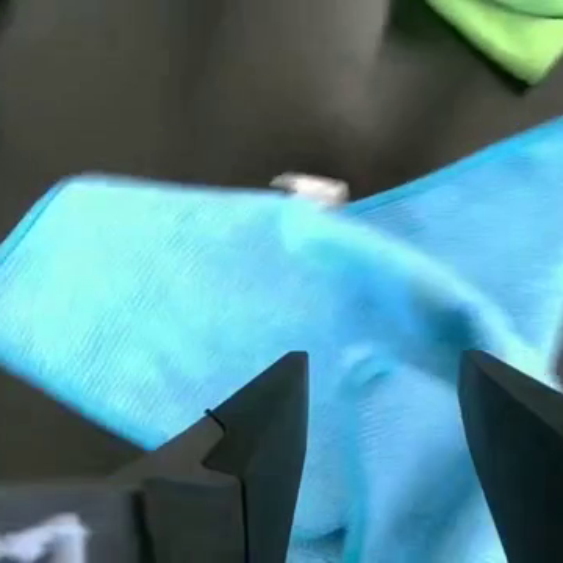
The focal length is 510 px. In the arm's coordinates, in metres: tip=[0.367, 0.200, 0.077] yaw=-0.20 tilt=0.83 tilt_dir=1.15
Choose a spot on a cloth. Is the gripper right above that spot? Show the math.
Cloth: pixel (524, 32)
Going straight down, the gripper lands at: (311, 432)
Error right in the image ≈ 0.118 m
Error up in the image ≈ 0.227 m
Image right, in the arm's axes = (cos(yaw), sin(yaw)) = (cos(-0.20), sin(-0.20)) = (0.980, -0.199)
Image up, in the arm's axes = (-sin(yaw), cos(yaw)) = (0.199, 0.980)
Move = error right · image right + error up · image up = 0.118 · (0.980, -0.199) + 0.227 · (0.199, 0.980) = (0.161, 0.199) m
Target = tip + move = (0.367, 0.200) + (0.161, 0.199) = (0.528, 0.399) m
Length of the move = √(0.161² + 0.199²) = 0.256 m
Lined up (within 0.02 m)? 0.256 ≥ 0.02, so no
